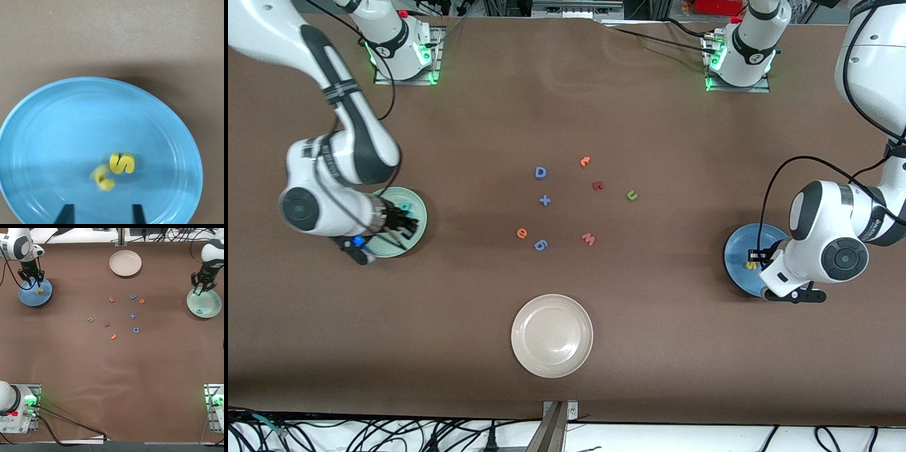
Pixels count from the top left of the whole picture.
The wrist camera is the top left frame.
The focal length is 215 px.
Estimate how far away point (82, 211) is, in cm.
23.8
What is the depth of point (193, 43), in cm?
17.5
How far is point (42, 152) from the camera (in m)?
0.216
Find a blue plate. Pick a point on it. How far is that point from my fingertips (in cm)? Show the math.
Where the fingertips would meet: pixel (102, 215), depth ≈ 16.4 cm
Blue plate: pixel (37, 138), depth ≈ 20.9 cm
Ahead = object depth - fingertip depth = 20.9 - 16.4 = 4.5 cm
Right of the fingertips ≈ -6.6 cm
Down from the fingertips ≈ -5.9 cm
Distance = √(ahead² + right² + down²) = √(4.5² + (-6.6)² + (-5.9)²) = 9.9 cm
